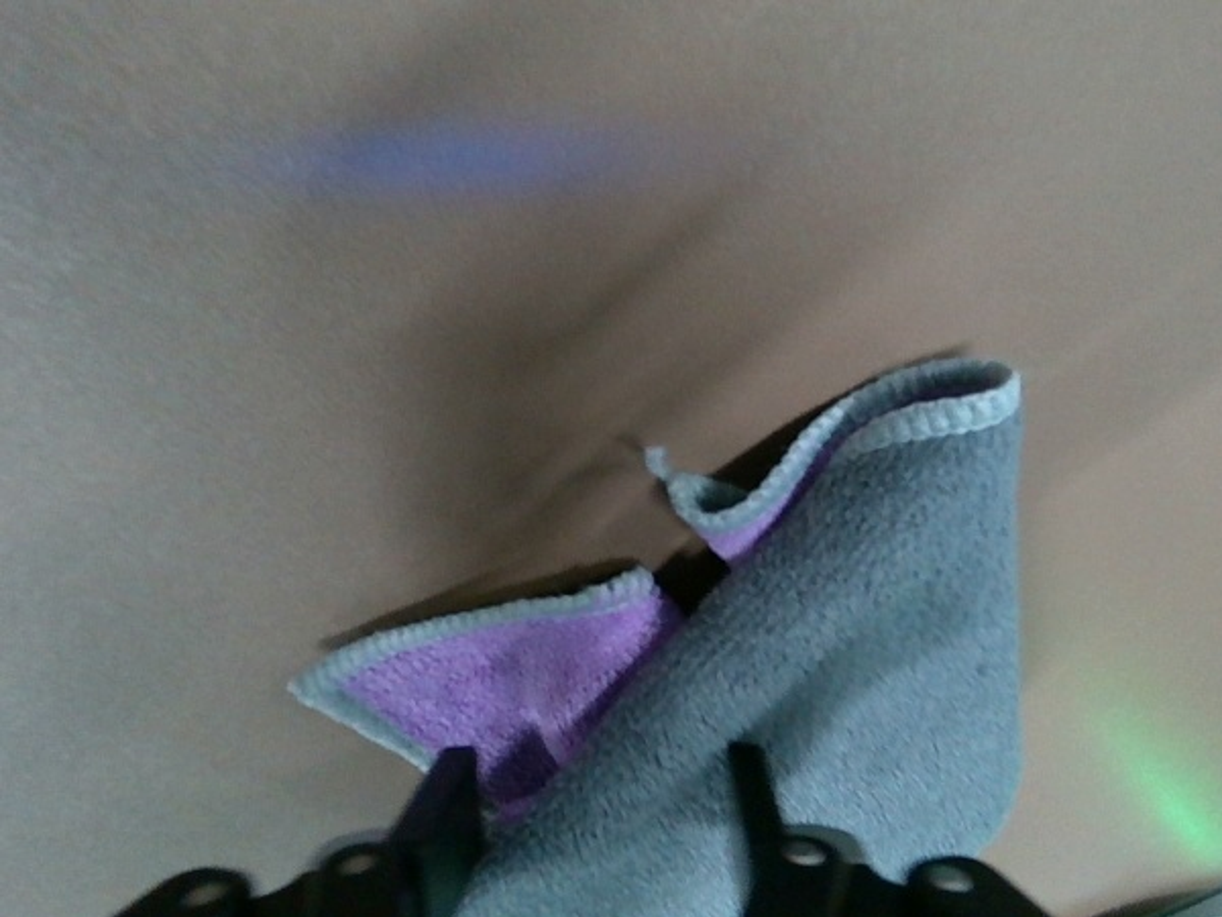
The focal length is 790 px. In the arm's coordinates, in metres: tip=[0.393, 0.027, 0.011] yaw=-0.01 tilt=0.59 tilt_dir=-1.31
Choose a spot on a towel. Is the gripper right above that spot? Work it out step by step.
Towel: pixel (852, 646)
Where the gripper would land: (604, 779)
Offset right in the image ~ 0.046 m
Offset up in the image ~ 0.037 m
Image right, in the arm's axes = (cos(yaw), sin(yaw)) = (cos(-0.01), sin(-0.01)) = (1.000, -0.010)
Image up, in the arm's axes = (-sin(yaw), cos(yaw)) = (0.010, 1.000)
Move = offset right * image right + offset up * image up = 0.046 * (1.000, -0.010) + 0.037 * (0.010, 1.000) = (0.046, 0.037) m
Target = tip + move = (0.393, 0.027) + (0.046, 0.037) = (0.439, 0.064) m
Length of the move = sqrt(0.046**2 + 0.037**2) = 0.059 m
Lined up (within 0.02 m)? 0.059 >= 0.02, so no
